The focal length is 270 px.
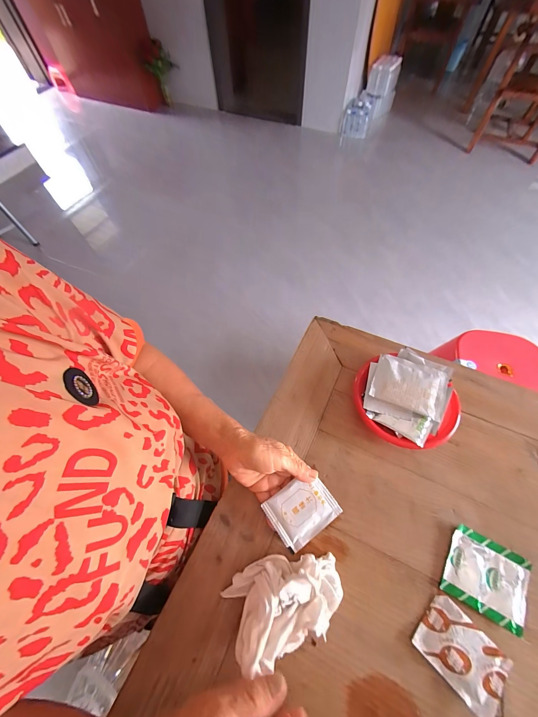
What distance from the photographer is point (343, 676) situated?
0.875ft

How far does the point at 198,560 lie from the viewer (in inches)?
12.57

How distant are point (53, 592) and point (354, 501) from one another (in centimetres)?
30.5

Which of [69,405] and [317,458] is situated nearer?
[69,405]

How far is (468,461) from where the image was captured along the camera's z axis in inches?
14.17

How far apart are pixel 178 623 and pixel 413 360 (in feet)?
1.468

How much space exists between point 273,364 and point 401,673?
116.6 centimetres

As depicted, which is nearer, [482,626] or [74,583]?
[74,583]

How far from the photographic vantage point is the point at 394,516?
0.333m

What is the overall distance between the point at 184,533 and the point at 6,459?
0.225m

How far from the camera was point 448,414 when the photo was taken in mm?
367

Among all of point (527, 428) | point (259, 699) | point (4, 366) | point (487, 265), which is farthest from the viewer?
point (487, 265)

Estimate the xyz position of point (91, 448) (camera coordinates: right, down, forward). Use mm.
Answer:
(-142, 72, 212)

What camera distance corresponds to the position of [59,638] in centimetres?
18.7

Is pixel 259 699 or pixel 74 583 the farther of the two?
pixel 259 699

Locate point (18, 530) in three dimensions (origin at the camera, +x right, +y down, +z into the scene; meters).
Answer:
(-0.150, 0.102, 0.158)

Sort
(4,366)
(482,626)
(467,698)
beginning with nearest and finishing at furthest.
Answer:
(4,366) → (467,698) → (482,626)

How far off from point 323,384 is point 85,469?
0.322 m

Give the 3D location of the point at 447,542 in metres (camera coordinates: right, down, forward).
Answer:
(0.213, 0.219, 0.316)

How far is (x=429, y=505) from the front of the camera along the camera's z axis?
0.337 m

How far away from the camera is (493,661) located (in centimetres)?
26.4

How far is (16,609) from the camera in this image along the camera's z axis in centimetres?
16.2

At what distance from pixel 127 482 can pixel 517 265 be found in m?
2.223
